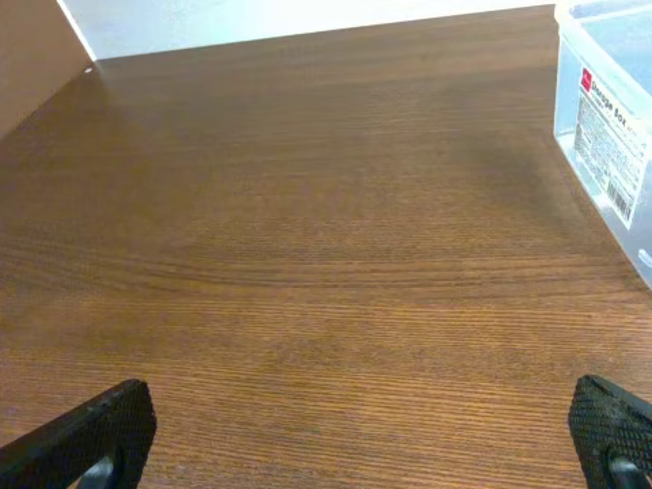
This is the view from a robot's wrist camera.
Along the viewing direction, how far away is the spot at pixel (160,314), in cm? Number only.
30.5
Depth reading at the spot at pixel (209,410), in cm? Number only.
24.7
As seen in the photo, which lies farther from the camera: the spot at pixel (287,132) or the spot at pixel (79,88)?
spot at pixel (79,88)
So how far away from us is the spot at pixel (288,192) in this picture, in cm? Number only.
36.2
